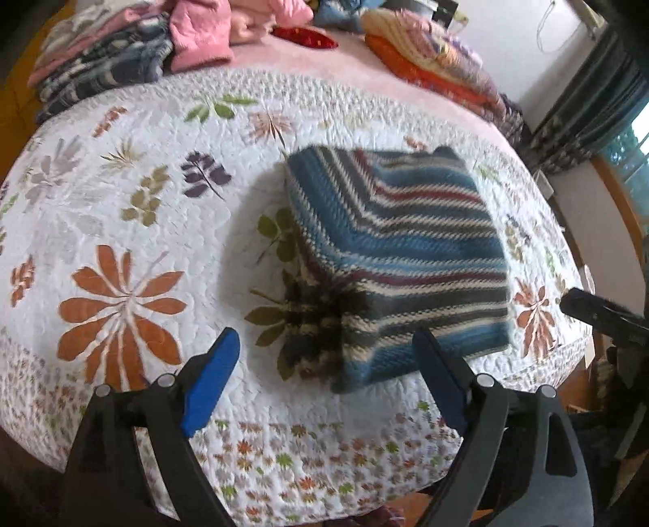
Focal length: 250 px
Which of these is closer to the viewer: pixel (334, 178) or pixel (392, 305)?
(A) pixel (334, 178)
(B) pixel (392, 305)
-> (B) pixel (392, 305)
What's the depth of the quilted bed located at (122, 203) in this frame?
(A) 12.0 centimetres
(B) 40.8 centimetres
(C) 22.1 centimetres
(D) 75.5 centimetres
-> (C) 22.1 centimetres
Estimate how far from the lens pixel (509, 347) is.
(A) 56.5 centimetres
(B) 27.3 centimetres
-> (B) 27.3 centimetres
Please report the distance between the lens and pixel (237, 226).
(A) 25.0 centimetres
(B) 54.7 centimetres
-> (A) 25.0 centimetres
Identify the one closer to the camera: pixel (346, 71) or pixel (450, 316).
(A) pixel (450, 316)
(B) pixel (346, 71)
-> (A) pixel (450, 316)
